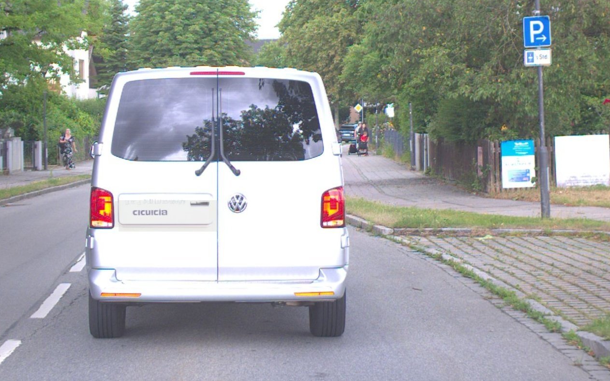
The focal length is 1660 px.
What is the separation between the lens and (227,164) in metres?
10.9

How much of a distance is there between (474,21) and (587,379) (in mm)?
20555

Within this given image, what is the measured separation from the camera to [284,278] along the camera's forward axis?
11.0m

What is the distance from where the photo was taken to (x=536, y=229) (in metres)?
22.2

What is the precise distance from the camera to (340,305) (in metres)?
11.0

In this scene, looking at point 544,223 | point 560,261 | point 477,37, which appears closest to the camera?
point 560,261

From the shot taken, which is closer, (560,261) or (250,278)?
(250,278)

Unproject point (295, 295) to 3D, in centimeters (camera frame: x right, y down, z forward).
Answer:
(-6, 69, 1095)

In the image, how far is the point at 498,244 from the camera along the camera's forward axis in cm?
2120

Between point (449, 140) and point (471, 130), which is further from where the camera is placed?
point (449, 140)

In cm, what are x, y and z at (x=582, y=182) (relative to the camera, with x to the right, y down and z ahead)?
(511, -15, 3067)

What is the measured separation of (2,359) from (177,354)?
118 cm

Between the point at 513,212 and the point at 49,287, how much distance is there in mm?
11726

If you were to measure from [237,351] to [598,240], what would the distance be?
1078 centimetres

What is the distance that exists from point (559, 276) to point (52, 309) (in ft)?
17.5

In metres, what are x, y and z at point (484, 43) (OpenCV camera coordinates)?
(3.43, -2.79, 31.73)

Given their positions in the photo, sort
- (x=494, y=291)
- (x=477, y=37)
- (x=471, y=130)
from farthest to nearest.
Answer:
(x=471, y=130)
(x=477, y=37)
(x=494, y=291)

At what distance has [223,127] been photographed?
11.0 meters

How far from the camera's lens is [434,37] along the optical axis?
105ft

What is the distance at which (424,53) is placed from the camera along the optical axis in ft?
109

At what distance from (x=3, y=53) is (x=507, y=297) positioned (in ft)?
122

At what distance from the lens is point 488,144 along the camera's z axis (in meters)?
33.3
